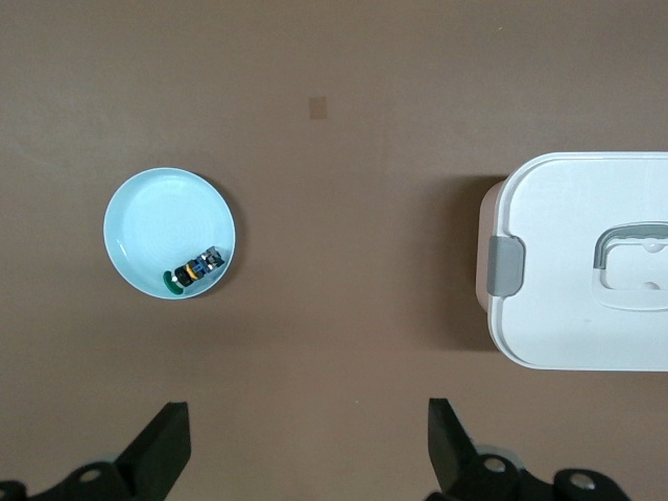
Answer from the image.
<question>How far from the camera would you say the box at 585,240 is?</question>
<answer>16.9in</answer>
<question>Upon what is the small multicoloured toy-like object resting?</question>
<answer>On the round plate</answer>
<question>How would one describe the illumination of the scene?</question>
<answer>The scene is moderately lit, with soft shadows visible beside the objects.</answer>
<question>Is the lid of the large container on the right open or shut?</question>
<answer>Shut</answer>
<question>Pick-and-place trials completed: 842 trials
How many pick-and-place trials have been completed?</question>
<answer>842 trials</answer>
